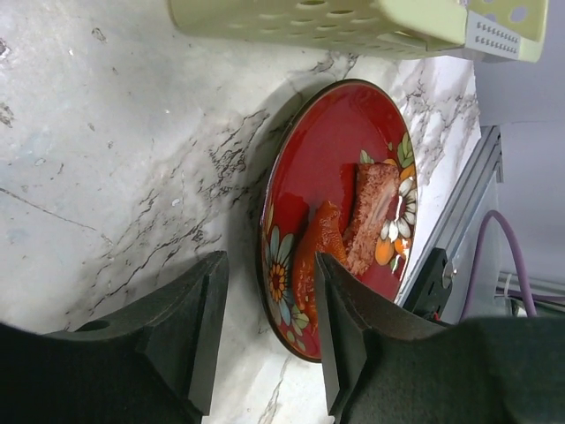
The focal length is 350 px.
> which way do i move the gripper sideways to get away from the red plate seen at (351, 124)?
left
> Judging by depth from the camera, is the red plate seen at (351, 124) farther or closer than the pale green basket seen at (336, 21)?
farther
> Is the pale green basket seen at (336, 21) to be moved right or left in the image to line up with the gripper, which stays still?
left
